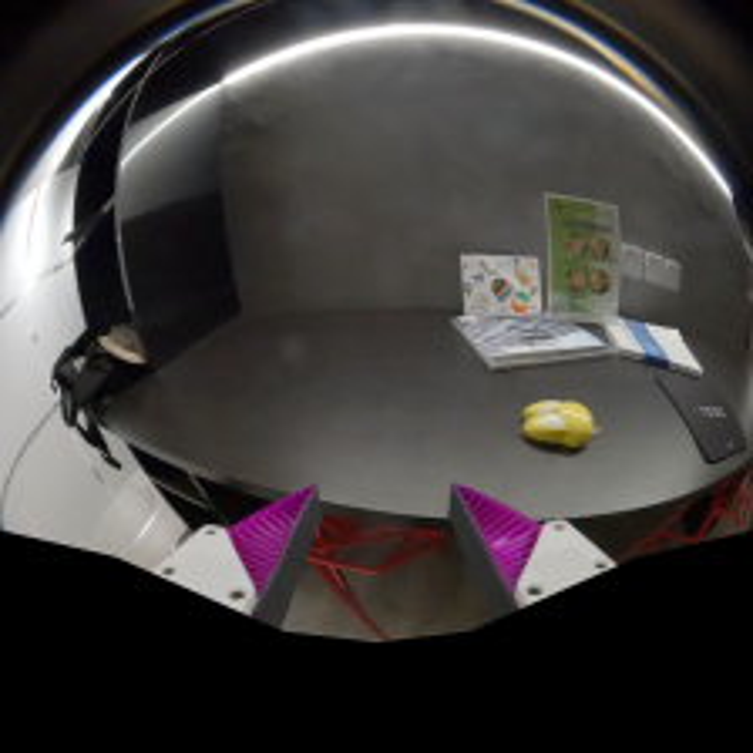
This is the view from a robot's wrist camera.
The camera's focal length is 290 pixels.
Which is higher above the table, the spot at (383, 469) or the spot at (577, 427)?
spot at (577, 427)
